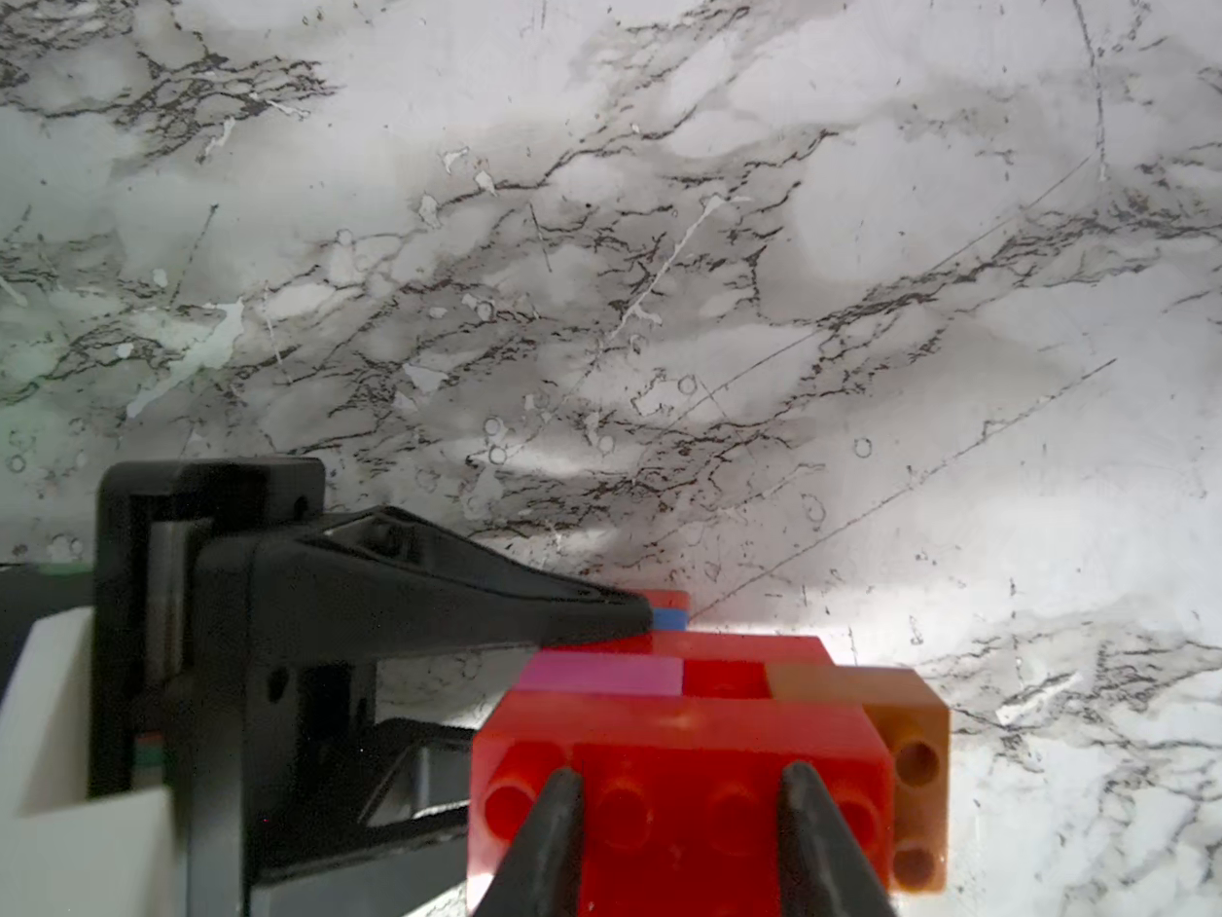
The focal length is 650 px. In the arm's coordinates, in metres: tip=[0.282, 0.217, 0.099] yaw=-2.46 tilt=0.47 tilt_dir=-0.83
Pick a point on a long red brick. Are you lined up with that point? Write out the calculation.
Long red brick: pixel (684, 884)
Spot straight below the gripper: (688, 813)
Error right in the image ≈ 0.000 m
Error up in the image ≈ -0.008 m
Image right, in the arm's axes = (cos(yaw), sin(yaw)) = (cos(-2.46), sin(-2.46)) = (-0.777, -0.630)
Image up, in the arm's axes = (-sin(yaw), cos(yaw)) = (0.630, -0.777)
Move = error right · image right + error up · image up = 0.000 · (-0.777, -0.630) + (-0.008) · (0.630, -0.777) = (-0.005, 0.006) m
Goal = tip + move = (0.282, 0.217) + (-0.005, 0.006) = (0.277, 0.223) m
Distance to move = √((-0.005)² + 0.006²) = 0.008 m
Lined up (within 0.02 m)? 0.008 < 0.02, so yes
